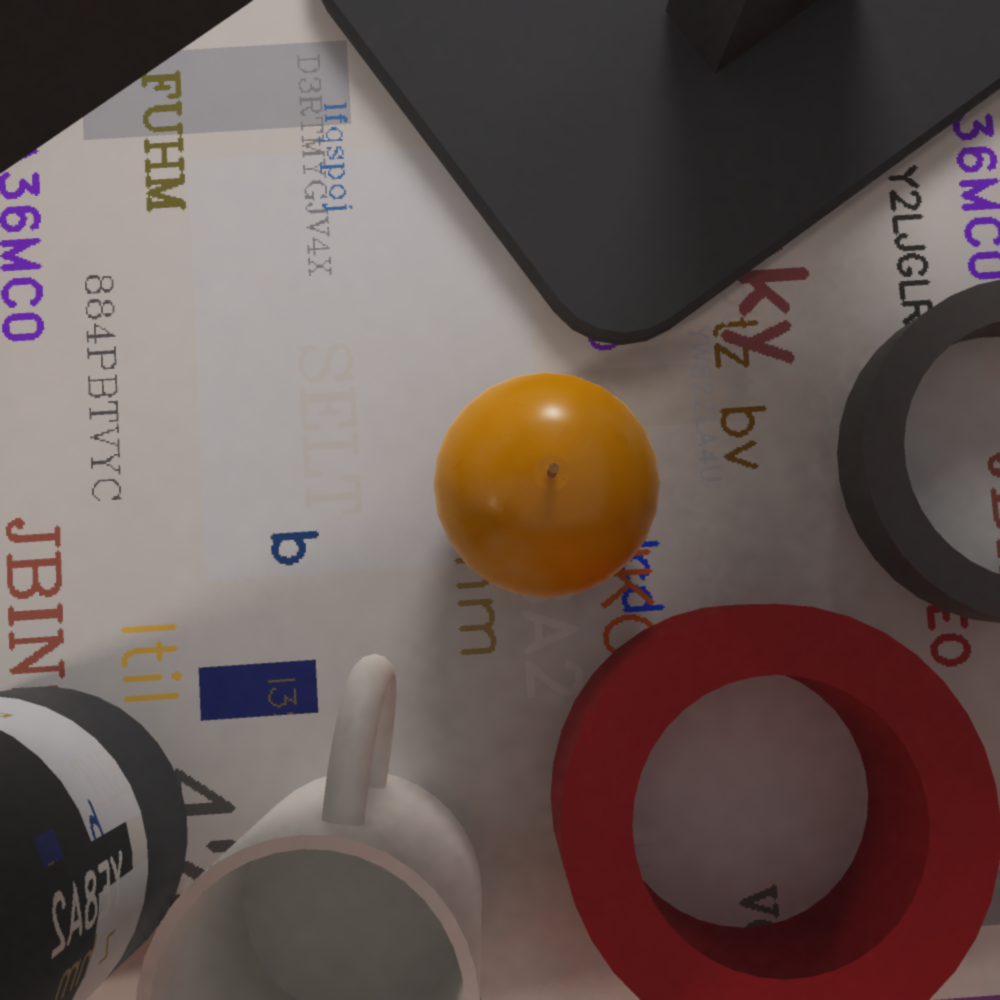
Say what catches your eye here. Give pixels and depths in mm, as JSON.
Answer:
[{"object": "mug", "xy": [329, 896], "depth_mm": 334}]

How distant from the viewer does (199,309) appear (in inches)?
13.95

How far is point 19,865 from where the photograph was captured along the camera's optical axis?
225mm

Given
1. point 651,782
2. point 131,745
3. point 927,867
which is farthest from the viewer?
point 651,782

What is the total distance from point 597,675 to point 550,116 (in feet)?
0.554

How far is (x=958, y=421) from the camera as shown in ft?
1.159

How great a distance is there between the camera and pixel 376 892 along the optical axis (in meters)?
0.334

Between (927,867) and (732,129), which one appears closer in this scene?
(927,867)

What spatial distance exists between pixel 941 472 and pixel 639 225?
0.390 feet

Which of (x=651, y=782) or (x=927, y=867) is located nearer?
(x=927, y=867)

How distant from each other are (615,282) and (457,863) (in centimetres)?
17.3

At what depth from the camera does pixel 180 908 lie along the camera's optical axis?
242 millimetres

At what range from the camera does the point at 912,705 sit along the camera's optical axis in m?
0.297

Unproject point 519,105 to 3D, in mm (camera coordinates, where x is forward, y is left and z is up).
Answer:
(351, -6, 120)

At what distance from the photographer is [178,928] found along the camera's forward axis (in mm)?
250

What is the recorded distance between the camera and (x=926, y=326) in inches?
13.05

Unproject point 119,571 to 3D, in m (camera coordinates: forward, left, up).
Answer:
(0.346, 0.114, -0.021)

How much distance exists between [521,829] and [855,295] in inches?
7.55
